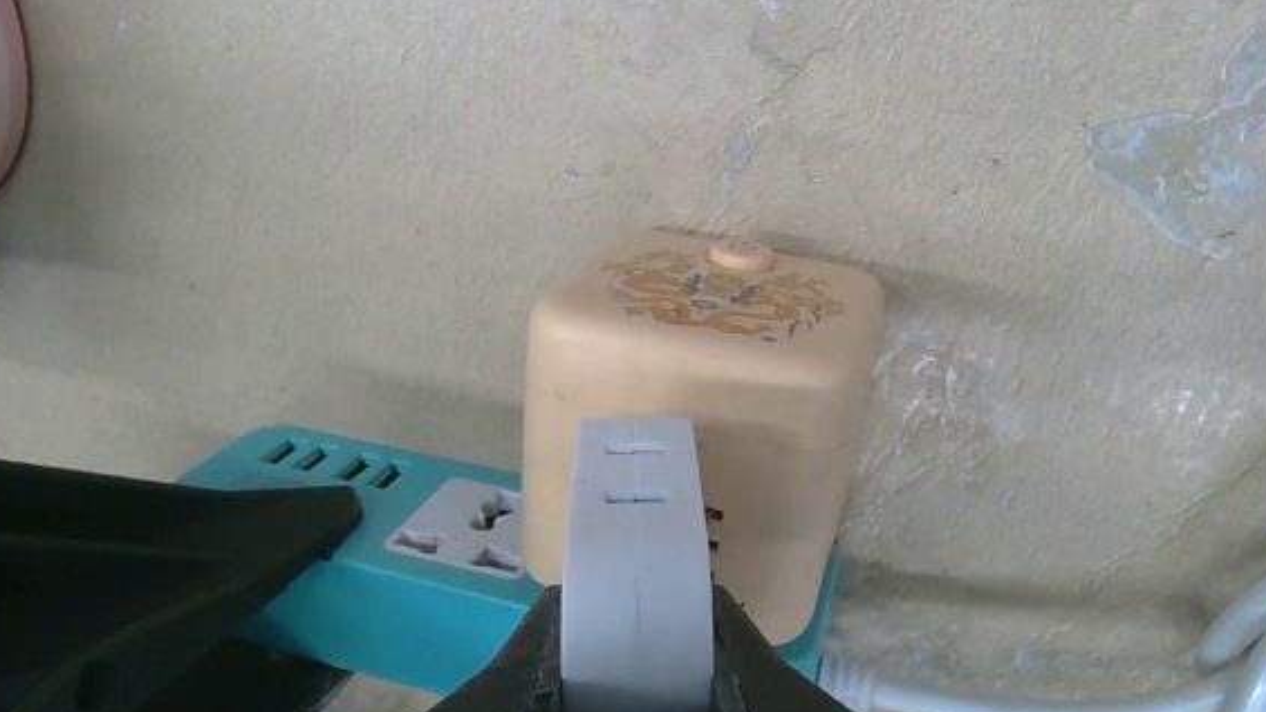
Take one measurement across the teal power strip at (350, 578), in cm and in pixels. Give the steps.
Physical span ≈ 5.3 cm
Opposite edges: (331, 664), (380, 446)
Span in pixels = √((380 − 331)² + (664 − 446)²) = 223 px
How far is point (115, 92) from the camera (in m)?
0.234
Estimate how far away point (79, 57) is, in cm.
23.3
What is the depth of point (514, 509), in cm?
22.4
